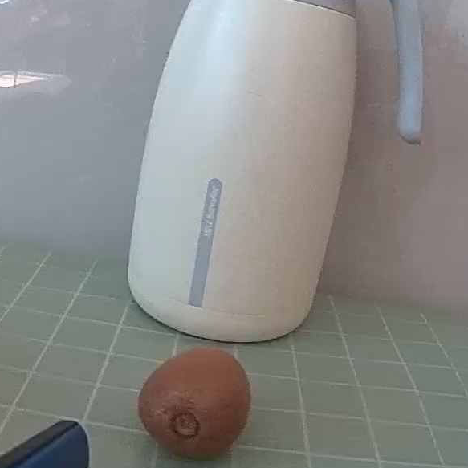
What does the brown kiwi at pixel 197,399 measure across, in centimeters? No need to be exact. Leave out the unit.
5
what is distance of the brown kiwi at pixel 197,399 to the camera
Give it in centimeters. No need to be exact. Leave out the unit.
24
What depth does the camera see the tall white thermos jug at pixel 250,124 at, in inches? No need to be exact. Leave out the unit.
13
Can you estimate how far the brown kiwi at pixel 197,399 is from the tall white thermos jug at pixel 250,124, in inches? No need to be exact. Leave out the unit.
6
